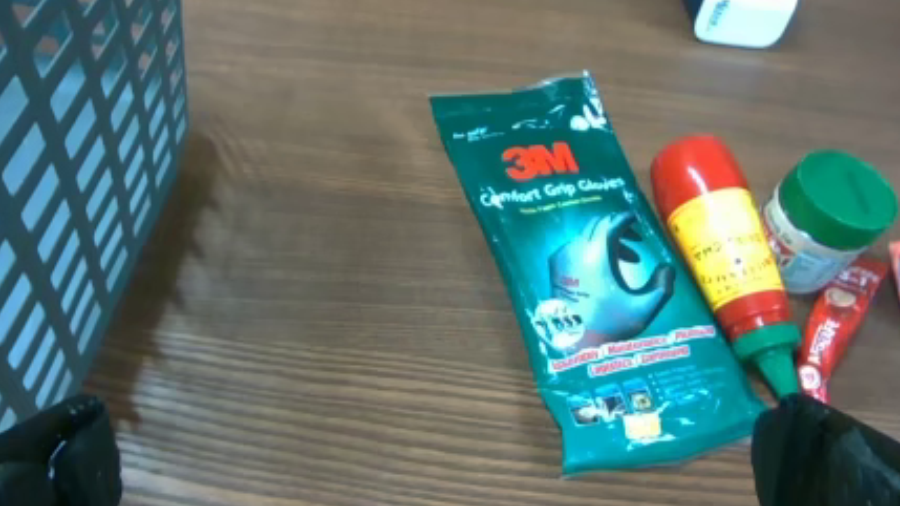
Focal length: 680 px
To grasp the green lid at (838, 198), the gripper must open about 0.063 m.
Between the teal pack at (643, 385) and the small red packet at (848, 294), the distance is 0.185 m.
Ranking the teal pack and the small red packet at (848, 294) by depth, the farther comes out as the small red packet.
